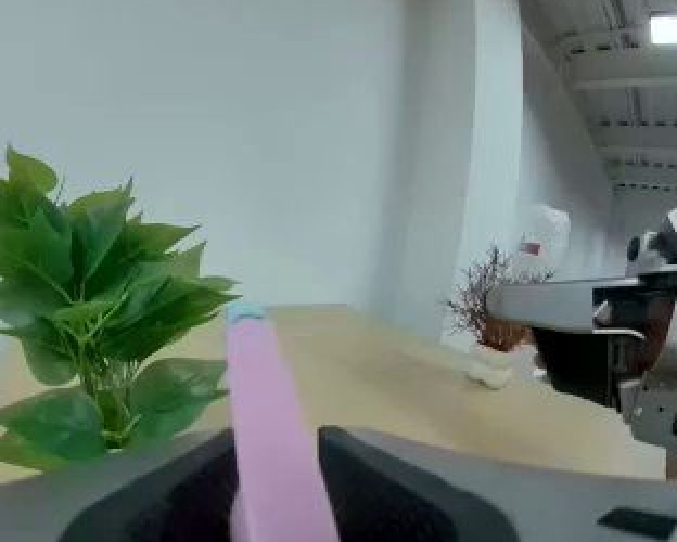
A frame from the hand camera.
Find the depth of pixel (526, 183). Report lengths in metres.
1.999 m
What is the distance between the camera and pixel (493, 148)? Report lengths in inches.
48.6 in
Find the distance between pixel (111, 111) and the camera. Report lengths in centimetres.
61.9 cm
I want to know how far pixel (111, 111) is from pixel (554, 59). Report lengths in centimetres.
298.4 cm
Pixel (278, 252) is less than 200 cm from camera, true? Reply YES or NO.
YES
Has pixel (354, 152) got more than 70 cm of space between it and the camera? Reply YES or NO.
YES
